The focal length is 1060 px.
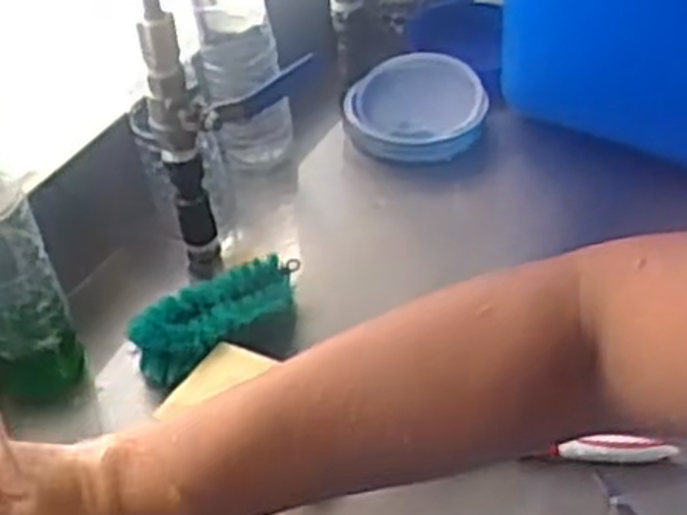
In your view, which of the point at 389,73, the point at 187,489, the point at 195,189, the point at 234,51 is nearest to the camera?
the point at 187,489

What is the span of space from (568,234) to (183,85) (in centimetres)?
33.5

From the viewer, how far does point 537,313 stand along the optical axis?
0.424 meters

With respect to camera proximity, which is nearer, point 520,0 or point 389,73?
point 520,0

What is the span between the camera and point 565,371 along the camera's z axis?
423 mm

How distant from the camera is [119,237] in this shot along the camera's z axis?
2.973ft

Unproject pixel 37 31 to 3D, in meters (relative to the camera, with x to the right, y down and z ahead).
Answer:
(-0.265, -0.196, 0.912)

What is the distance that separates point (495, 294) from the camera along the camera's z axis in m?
0.437

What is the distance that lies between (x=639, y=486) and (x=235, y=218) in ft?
1.334

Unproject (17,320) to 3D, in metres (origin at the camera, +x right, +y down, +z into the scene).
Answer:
(-0.210, 0.041, 0.685)

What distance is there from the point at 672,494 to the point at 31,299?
41.4 cm

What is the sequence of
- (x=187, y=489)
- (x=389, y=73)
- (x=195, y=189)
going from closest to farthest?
1. (x=187, y=489)
2. (x=195, y=189)
3. (x=389, y=73)

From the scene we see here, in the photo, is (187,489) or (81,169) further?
(81,169)

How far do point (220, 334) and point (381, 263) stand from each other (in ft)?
0.609

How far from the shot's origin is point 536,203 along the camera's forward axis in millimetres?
850

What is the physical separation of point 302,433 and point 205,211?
38.7 centimetres

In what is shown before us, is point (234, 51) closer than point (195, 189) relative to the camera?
No

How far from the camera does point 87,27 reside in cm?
82.8

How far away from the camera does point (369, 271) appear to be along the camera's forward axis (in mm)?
850

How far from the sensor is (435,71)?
931 mm

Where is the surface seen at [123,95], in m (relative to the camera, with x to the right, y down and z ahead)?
(-0.169, -0.125, 0.810)

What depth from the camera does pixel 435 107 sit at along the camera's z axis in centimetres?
90.6

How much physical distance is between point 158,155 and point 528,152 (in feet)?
0.974
